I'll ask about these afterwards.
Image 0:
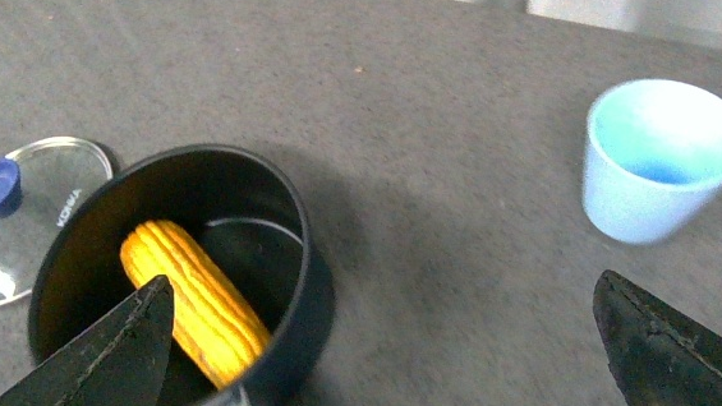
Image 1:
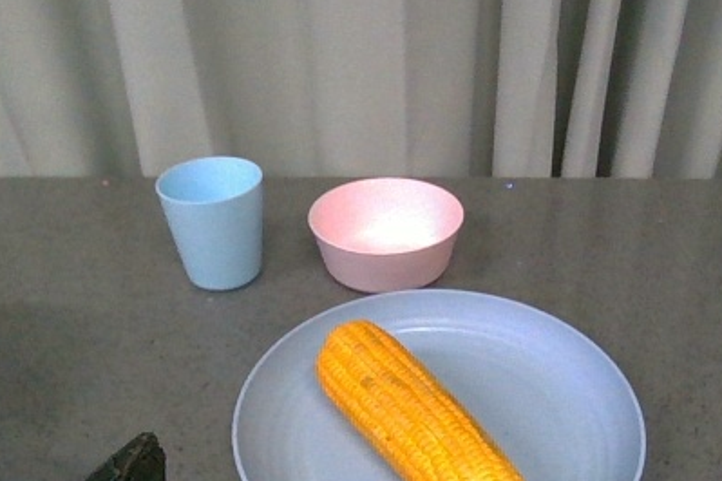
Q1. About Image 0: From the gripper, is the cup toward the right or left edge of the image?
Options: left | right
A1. right

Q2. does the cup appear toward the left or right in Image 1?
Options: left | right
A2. left

